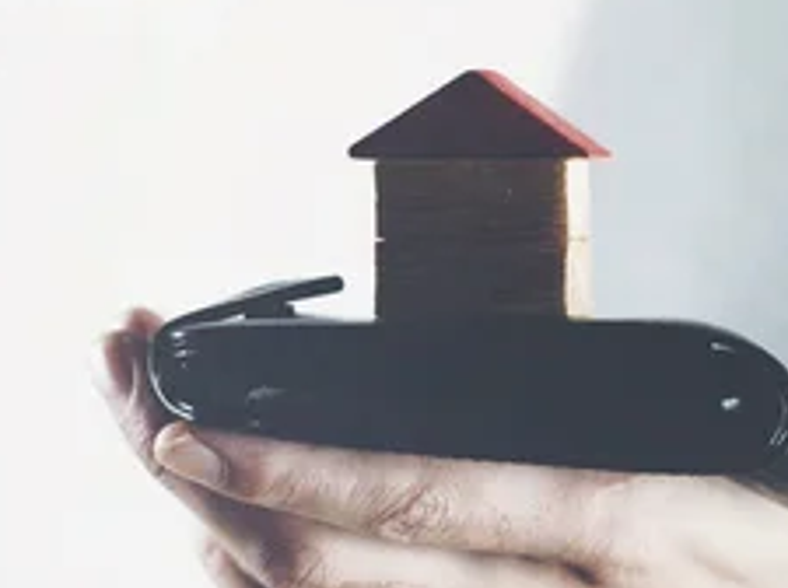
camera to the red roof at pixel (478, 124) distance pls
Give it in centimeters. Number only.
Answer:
50.3
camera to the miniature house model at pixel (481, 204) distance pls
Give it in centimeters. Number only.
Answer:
50.6
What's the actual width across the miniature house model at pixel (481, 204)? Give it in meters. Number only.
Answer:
0.047
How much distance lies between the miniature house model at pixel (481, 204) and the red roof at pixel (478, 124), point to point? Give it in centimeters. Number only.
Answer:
1.6
